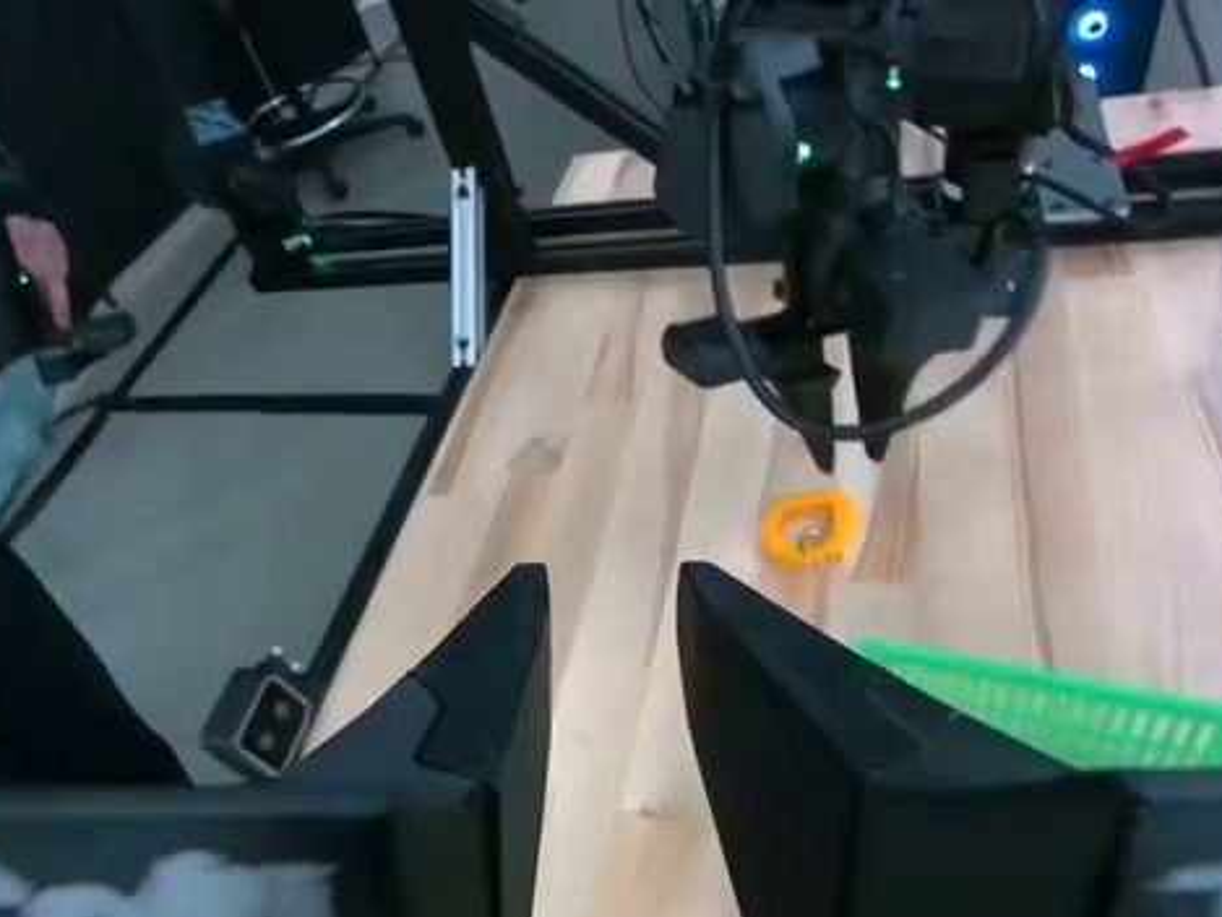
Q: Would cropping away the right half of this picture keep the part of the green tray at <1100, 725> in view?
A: no
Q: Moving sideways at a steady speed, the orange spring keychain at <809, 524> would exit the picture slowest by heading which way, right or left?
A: left
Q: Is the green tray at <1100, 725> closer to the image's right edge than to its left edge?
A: yes
